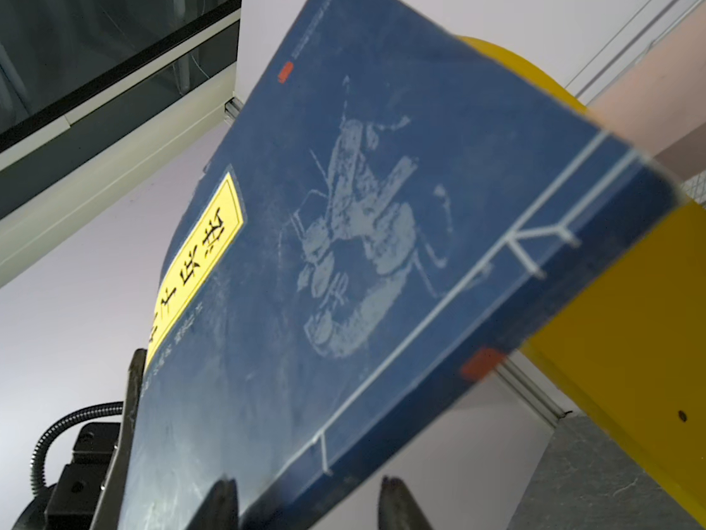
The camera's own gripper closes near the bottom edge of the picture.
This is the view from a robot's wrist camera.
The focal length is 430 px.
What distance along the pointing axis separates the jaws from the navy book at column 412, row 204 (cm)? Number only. 2
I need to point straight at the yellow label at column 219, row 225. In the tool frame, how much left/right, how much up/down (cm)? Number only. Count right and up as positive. (-3, 2)
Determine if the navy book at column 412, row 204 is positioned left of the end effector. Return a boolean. false
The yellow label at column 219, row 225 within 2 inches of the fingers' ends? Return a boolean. false
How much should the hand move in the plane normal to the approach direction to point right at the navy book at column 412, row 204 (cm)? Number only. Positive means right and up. (2, 6)
